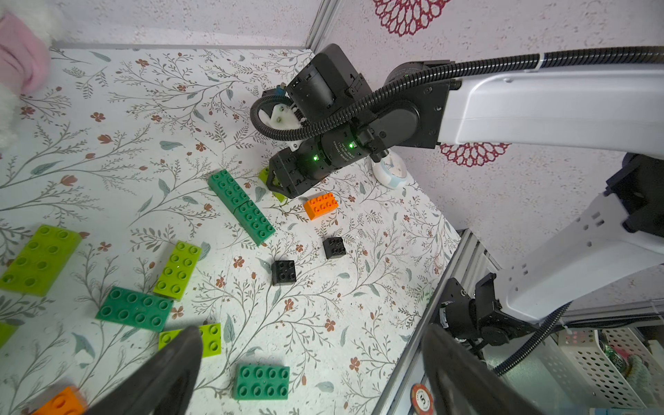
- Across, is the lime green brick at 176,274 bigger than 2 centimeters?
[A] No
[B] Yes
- B
